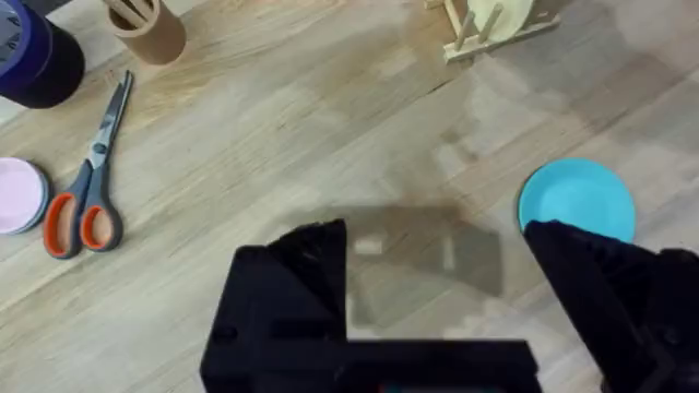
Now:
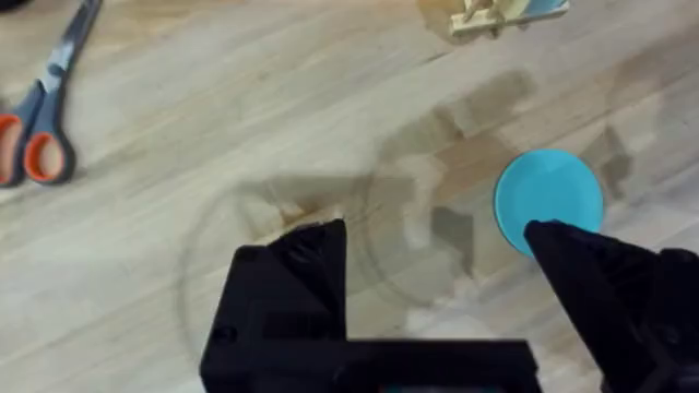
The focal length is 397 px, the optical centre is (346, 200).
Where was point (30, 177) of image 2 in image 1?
[86, 246]
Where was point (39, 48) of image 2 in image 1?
[86, 130]
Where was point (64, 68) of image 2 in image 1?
[107, 145]
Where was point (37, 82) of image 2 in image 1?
[86, 161]
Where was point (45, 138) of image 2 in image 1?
[96, 209]
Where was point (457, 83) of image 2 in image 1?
[464, 107]
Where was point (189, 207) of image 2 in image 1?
[225, 257]
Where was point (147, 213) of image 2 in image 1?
[189, 267]
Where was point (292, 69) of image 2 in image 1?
[305, 117]
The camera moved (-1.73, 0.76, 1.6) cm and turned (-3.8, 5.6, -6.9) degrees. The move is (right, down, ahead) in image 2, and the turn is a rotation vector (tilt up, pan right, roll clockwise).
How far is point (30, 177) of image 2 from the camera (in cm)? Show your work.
Same point in image 1: (86, 246)
Lens distortion: small
With the camera's turn undone = (86, 246) rotated by (3.8, -5.6, 6.9) degrees = (25, 186)
Disparity in y = 186 − 177 = 9 px, too small to triangulate
Depth ≈ 36.3 cm
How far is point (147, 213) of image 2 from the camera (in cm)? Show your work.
Same point in image 1: (189, 267)
Lens distortion: small
With the camera's turn undone = (189, 267) rotated by (3.8, -5.6, 6.9) degrees = (138, 220)
Disparity in x = 138 − 147 = -9 px, too small to triangulate
Depth ≈ 38.1 cm
